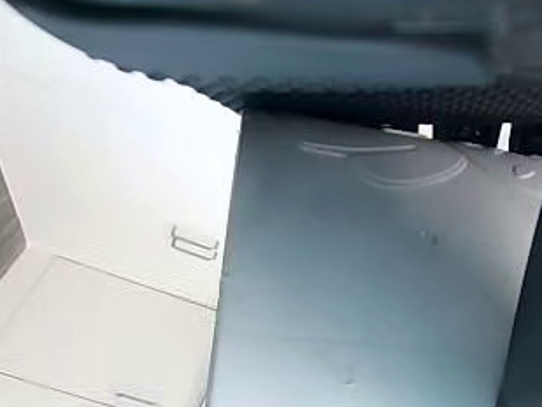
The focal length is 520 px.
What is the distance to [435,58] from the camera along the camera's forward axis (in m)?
0.053

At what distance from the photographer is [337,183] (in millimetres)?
82

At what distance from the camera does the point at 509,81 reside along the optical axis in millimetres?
61

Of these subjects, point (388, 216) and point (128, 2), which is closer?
point (128, 2)

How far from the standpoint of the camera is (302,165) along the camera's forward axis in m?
0.084

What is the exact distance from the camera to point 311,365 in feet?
0.256

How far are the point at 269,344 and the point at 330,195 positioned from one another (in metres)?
0.025

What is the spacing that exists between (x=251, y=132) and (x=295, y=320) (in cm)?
2.9

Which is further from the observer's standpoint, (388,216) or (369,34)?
(388,216)

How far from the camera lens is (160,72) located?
69 mm

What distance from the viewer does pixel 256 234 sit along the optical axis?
82 mm

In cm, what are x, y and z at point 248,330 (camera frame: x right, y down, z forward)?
(-0.3, 1.9, 8.0)

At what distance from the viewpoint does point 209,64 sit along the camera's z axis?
64 millimetres

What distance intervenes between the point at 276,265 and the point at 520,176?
4.1 cm

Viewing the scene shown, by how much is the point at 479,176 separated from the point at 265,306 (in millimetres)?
39

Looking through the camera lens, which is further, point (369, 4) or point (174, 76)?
point (174, 76)

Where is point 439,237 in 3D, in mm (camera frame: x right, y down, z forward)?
(26, 5, 78)

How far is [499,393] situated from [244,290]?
4.1cm

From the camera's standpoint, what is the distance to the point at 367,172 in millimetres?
82

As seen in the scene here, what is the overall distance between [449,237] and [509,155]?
1.6cm

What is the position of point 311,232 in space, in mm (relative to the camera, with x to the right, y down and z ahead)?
(6, 4, 81)
